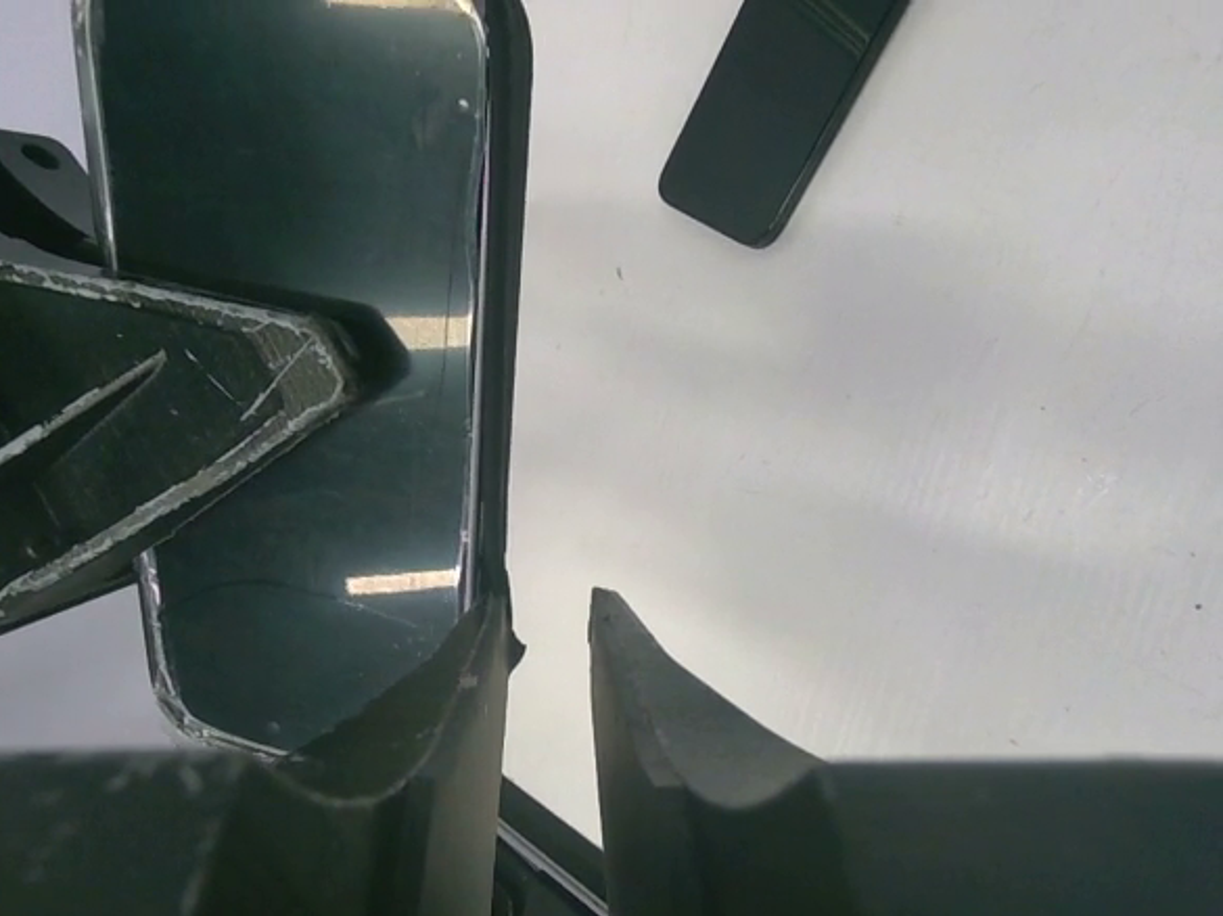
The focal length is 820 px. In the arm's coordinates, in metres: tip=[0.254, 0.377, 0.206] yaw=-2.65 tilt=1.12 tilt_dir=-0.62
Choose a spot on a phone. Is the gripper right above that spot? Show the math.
Phone: at (789, 74)
Where the gripper would land: (920, 583)
Gap right in the image ~ -0.042 m
Gap up in the image ~ 0.206 m
Image right, in the arm's axes = (cos(yaw), sin(yaw)) = (cos(-2.65), sin(-2.65)) = (-0.882, -0.472)
Image up, in the arm's axes = (-sin(yaw), cos(yaw)) = (0.472, -0.882)
Move = gap right * image right + gap up * image up = -0.042 * (-0.882, -0.472) + 0.206 * (0.472, -0.882) = (0.134, -0.162) m
Target = tip + move = (0.254, 0.377) + (0.134, -0.162) = (0.388, 0.215) m
Distance to move = sqrt(0.134**2 + (-0.162)**2) = 0.210 m
Lined up (within 0.02 m)? 0.210 >= 0.02, so no
